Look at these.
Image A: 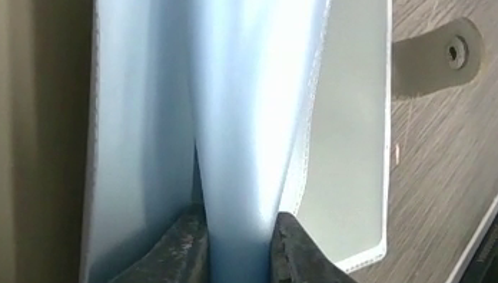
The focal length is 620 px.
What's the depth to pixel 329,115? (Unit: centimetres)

16.6 cm

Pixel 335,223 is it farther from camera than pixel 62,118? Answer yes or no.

yes

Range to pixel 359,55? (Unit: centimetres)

16.9 cm

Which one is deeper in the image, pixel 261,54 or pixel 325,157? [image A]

pixel 325,157

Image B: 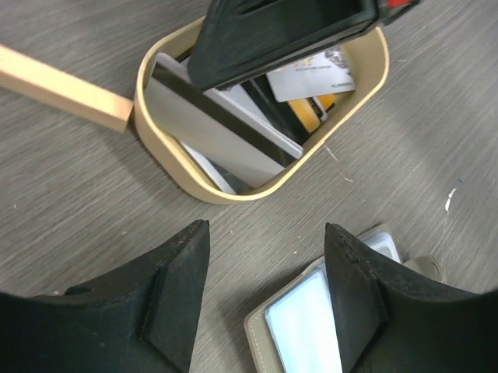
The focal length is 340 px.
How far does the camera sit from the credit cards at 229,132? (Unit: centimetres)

19.2 cm

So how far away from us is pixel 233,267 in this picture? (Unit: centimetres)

22.1 cm

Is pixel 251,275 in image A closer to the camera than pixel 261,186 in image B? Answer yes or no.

yes

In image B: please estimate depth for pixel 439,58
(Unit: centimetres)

34.5 cm

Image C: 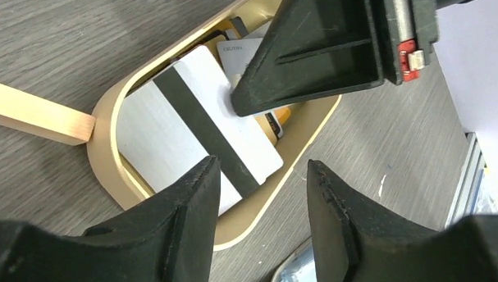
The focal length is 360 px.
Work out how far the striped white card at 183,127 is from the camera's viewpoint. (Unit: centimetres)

18.6 cm

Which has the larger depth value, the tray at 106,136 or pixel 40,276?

the tray at 106,136

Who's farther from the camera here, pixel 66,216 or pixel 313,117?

pixel 313,117

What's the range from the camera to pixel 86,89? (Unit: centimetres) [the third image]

18.8 cm

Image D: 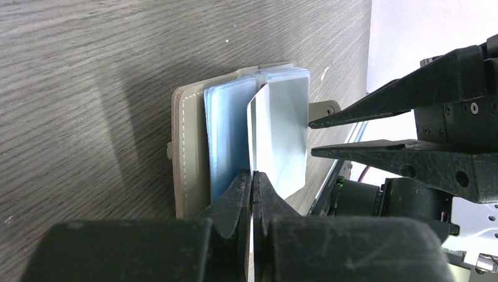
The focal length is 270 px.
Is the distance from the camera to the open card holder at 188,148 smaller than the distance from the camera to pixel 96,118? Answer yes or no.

no

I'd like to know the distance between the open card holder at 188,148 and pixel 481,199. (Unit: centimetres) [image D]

12.8 cm

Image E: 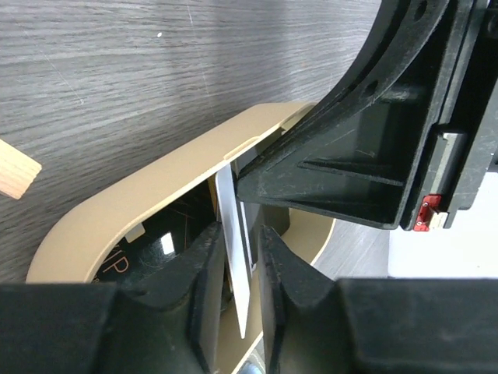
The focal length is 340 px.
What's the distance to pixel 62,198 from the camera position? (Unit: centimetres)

12.6 cm

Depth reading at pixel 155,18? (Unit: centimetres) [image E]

14.9 cm

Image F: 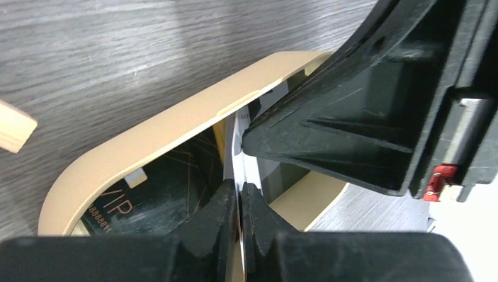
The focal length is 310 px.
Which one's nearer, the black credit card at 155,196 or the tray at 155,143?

the tray

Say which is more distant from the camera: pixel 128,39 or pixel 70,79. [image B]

pixel 128,39

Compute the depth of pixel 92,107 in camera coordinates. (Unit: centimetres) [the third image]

18.9 cm

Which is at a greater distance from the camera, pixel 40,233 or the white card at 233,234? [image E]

the white card at 233,234

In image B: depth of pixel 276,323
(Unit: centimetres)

19.5 cm

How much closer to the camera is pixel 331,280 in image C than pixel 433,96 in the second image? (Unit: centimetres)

24.1 cm

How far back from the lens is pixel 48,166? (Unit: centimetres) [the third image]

17.4 cm

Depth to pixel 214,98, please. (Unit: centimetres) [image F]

14.0 cm

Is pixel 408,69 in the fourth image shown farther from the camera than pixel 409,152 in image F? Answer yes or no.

yes

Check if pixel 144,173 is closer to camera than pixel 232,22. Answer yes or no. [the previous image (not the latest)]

yes

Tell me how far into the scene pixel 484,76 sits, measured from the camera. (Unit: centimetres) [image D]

11.0 cm

